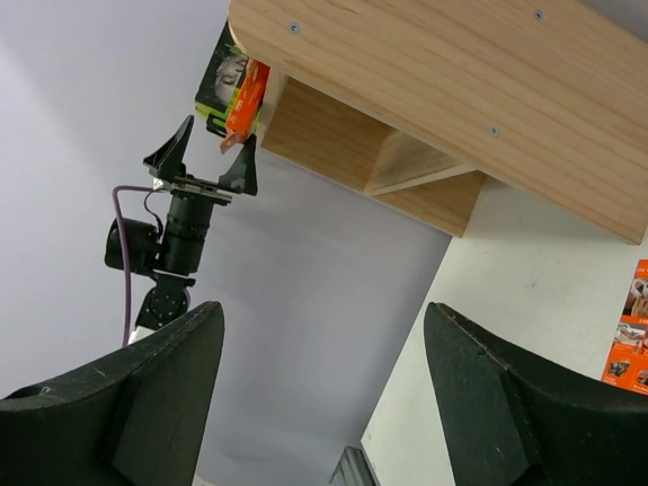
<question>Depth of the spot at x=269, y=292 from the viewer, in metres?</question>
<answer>Approximately 0.875 metres.</answer>
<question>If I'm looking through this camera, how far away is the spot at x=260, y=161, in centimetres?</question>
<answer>Approximately 84.2 centimetres.</answer>
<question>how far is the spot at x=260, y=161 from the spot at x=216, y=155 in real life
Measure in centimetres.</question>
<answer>Approximately 8.2 centimetres.</answer>
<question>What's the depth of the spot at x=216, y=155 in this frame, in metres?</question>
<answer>Approximately 0.827 metres.</answer>
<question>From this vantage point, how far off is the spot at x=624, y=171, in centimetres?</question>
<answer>Approximately 46.2 centimetres.</answer>
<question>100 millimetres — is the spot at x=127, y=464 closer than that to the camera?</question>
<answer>Yes.</answer>
